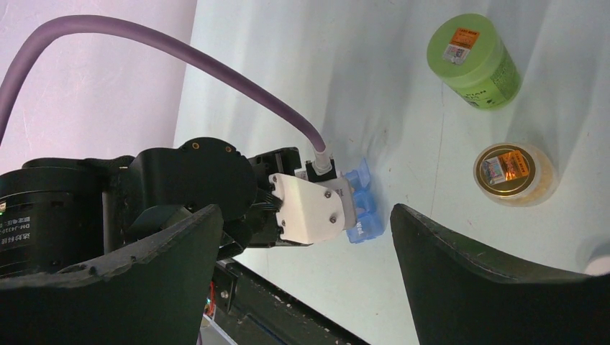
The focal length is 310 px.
| distance from camera to the spot at 167,331 | 92 mm |
| true distance the spot at 167,331 to the spot at 467,229 | 301 mm |
| how much farther the spot at 474,134 is than the spot at 32,178 | 130 mm |
